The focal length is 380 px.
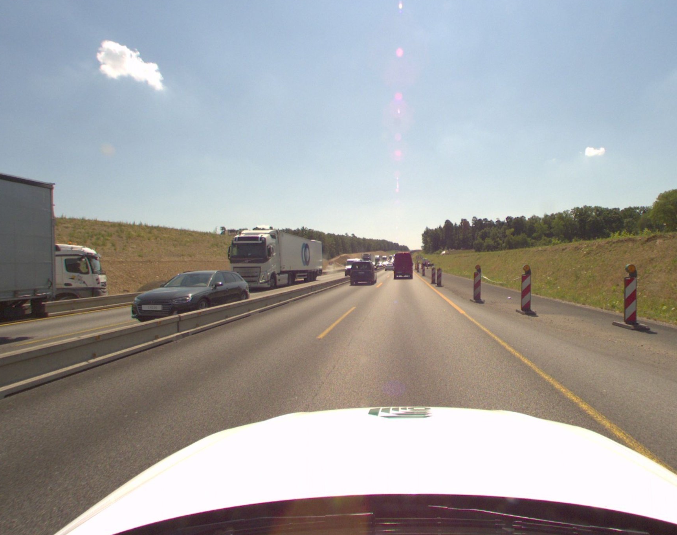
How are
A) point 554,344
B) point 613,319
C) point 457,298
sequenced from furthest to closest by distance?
point 457,298 → point 613,319 → point 554,344

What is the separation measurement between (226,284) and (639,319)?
1238 centimetres

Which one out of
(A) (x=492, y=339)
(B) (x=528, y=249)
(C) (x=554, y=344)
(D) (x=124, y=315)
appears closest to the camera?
(C) (x=554, y=344)

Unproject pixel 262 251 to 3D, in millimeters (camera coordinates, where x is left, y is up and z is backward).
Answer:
(4777, 1050, -26331)

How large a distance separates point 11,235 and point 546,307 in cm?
1462

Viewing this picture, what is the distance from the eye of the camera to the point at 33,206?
9.94 metres

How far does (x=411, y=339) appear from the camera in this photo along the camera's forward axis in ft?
25.2

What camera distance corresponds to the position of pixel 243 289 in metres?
13.9

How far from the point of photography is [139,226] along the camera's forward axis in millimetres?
86912

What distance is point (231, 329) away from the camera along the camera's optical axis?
10045 mm

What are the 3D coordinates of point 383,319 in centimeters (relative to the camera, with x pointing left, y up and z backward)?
(-135, -146, -1075)

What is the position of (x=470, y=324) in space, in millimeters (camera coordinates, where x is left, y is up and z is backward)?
(-3295, -1404, -9052)

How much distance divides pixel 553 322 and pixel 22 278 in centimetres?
1250

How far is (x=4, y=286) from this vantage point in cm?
928

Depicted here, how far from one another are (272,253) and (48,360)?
19.9 meters

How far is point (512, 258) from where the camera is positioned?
1606 inches

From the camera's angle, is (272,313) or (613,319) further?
(272,313)

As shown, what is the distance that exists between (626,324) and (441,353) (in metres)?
5.23

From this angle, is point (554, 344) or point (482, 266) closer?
point (554, 344)

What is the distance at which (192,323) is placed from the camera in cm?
950

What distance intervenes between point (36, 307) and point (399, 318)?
29.2ft

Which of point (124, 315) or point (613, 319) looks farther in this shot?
point (124, 315)

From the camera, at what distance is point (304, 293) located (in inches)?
752
